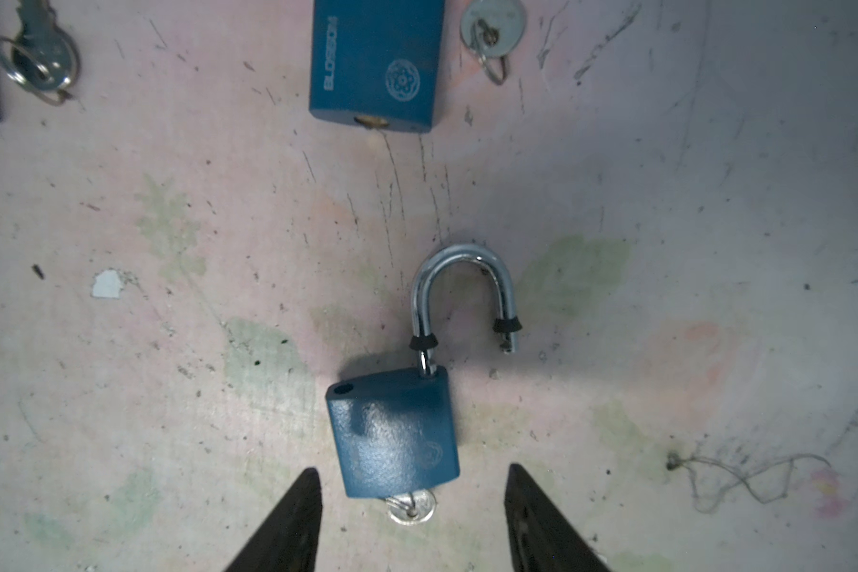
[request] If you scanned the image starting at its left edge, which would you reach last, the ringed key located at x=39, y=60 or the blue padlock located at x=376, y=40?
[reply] the blue padlock
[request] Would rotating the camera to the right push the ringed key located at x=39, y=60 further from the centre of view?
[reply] yes
